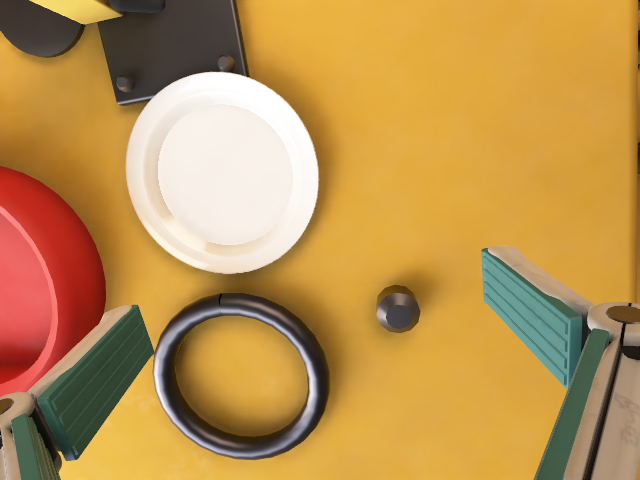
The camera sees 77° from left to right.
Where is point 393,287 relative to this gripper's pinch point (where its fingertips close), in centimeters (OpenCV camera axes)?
(8.0, 2.3, 24.7)

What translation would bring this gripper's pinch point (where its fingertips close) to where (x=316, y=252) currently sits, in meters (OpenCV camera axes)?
(0.000, -0.013, 0.256)

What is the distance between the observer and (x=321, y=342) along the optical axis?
1.470ft

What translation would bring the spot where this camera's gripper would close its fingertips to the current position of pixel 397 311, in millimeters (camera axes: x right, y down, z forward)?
(80, 44, 224)

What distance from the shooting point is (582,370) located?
8.9 centimetres

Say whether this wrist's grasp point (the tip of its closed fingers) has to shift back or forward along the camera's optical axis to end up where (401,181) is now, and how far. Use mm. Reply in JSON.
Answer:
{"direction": "forward", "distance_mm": 230}

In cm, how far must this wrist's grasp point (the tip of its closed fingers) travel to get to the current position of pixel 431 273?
27.4

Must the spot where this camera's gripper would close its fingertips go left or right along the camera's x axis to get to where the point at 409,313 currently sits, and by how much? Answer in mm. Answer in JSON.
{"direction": "right", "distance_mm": 92}

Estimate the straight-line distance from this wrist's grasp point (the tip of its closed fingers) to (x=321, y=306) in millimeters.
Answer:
272

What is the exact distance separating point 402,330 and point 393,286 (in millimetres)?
46

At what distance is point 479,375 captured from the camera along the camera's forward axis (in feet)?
1.429

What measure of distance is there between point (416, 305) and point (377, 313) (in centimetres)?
4.0

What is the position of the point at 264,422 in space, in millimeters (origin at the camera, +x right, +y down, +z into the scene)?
(-66, 218, 479)

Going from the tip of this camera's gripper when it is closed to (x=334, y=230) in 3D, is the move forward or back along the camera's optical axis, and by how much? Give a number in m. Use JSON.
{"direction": "forward", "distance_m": 0.248}

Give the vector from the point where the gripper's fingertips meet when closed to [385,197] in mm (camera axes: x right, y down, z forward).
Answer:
(70, -69, 235)

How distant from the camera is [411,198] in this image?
0.402 metres

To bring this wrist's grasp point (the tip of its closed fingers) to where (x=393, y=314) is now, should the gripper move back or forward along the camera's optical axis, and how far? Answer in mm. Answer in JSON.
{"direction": "forward", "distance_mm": 225}

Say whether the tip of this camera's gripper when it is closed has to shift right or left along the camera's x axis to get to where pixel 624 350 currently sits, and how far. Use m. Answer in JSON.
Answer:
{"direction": "right", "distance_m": 0.079}

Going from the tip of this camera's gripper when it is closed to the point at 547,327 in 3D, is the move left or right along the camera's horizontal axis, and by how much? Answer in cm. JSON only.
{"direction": "right", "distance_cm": 7.1}
